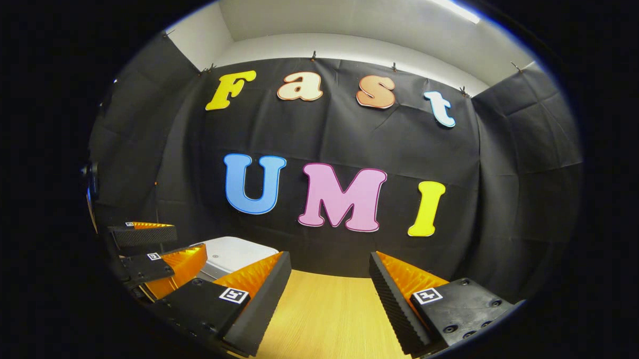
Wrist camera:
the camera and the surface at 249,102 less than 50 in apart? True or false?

True

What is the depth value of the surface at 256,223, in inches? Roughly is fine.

I'd estimate 30 in.

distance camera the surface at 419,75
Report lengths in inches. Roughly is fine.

29 in or so.

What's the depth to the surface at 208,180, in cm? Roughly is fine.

About 79 cm.

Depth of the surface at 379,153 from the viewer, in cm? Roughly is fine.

About 72 cm from the camera.

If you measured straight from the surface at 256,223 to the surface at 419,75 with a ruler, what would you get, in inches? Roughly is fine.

Best guess: 54 in.

